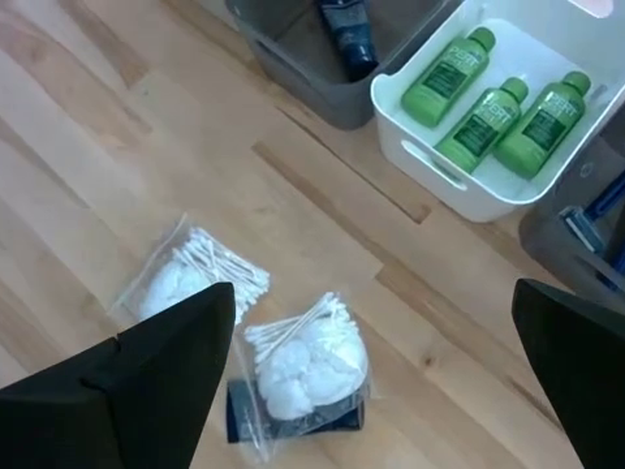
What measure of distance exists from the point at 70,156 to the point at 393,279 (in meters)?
0.306

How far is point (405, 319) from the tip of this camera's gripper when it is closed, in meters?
0.233

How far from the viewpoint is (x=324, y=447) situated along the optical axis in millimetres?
313

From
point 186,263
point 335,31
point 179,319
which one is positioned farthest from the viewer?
point 335,31

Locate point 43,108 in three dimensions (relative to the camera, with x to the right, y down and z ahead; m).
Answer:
(-0.249, -0.117, 0.412)

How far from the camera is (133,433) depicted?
67mm

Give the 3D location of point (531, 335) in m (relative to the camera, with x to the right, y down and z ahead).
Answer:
(0.056, 0.026, 0.104)

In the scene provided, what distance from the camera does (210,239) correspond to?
0.355 meters

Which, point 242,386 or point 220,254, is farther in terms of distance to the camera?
point 220,254

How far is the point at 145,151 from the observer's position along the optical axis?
0.390 meters

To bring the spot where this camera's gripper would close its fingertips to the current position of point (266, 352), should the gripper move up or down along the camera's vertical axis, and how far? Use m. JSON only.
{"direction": "down", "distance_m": 0.068}

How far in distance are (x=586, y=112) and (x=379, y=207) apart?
0.607 feet

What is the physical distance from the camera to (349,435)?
1.028ft

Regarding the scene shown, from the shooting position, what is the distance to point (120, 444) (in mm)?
65

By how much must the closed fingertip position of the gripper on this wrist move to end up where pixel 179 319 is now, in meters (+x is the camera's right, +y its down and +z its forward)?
(-0.045, -0.001, -0.023)

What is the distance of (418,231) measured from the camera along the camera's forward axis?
34.5 cm

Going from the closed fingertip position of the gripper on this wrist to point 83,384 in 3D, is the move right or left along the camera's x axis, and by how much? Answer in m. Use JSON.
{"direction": "left", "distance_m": 0.051}

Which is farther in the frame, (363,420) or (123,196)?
(123,196)

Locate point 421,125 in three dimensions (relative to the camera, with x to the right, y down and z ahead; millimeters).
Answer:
(93, -93, 358)

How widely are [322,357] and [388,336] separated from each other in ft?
0.200

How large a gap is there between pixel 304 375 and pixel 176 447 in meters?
0.222

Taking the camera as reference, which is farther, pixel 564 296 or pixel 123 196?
pixel 123 196

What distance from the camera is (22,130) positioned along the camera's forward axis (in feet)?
1.339

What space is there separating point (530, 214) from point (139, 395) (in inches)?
12.79

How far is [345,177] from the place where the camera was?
0.364 meters

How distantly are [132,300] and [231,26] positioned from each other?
0.875 ft

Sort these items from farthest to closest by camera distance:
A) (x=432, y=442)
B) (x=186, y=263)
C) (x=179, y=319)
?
(x=186, y=263) > (x=432, y=442) > (x=179, y=319)
